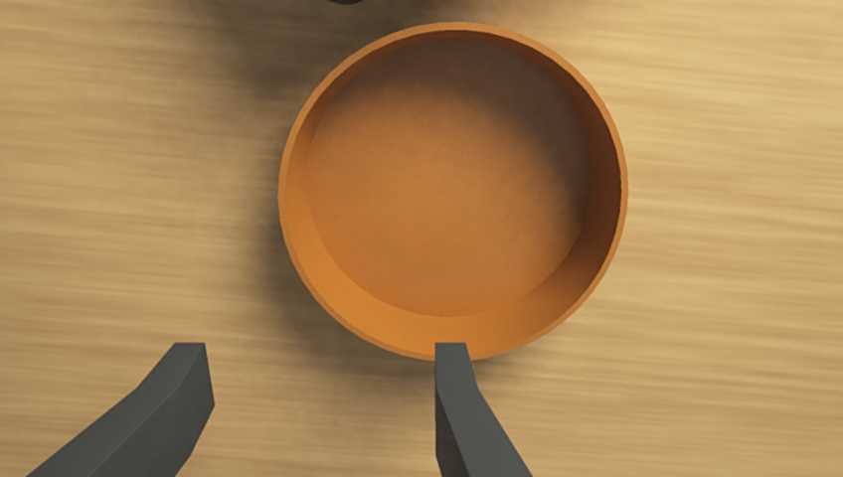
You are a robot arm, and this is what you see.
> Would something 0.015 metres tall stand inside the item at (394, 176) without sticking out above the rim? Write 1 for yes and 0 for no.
1
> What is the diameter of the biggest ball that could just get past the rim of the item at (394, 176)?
0.107 metres
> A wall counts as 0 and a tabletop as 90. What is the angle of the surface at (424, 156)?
90 deg
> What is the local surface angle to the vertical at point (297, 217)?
6 deg
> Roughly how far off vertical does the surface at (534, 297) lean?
7 deg
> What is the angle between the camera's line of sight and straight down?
18 deg
